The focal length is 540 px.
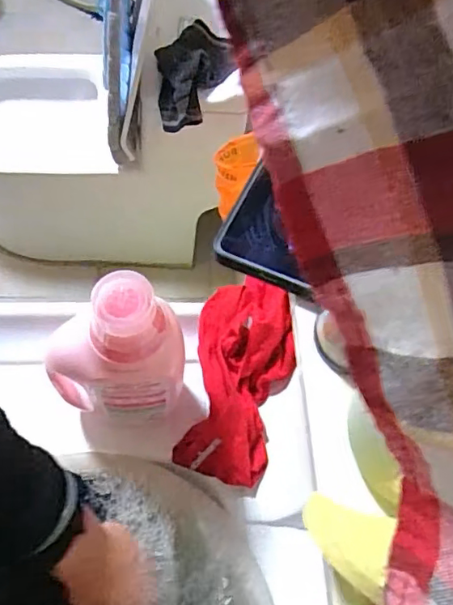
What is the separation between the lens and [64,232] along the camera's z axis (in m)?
1.332

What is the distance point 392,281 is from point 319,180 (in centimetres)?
2.8

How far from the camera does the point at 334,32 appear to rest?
3.92 inches

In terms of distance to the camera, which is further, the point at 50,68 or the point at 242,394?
the point at 50,68

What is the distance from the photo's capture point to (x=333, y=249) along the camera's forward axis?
0.126m

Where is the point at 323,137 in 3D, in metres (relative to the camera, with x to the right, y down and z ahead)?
(0.020, -0.034, 0.108)

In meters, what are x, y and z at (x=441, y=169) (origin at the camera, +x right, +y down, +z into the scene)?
(0.041, -0.026, 0.103)

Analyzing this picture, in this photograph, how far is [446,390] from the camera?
124mm

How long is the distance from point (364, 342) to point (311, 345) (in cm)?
19.9

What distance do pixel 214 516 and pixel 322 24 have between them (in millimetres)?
530

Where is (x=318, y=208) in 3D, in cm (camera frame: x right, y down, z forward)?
(2.1, -2.2, 12.2)

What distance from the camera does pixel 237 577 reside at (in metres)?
0.529

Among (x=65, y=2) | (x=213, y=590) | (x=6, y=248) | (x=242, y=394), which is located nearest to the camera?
(x=213, y=590)

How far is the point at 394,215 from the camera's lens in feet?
0.377

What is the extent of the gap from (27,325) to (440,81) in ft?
1.877

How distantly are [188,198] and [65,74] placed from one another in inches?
17.18

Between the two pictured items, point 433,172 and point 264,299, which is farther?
point 264,299

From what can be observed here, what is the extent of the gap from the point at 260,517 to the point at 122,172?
2.569ft

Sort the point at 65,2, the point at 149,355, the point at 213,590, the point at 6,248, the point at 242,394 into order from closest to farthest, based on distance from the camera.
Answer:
1. the point at 149,355
2. the point at 213,590
3. the point at 242,394
4. the point at 6,248
5. the point at 65,2

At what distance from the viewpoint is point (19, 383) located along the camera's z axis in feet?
2.014

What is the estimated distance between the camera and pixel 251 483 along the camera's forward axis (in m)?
0.567

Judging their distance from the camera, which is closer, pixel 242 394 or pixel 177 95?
pixel 242 394

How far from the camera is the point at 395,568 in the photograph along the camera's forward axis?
0.533 feet
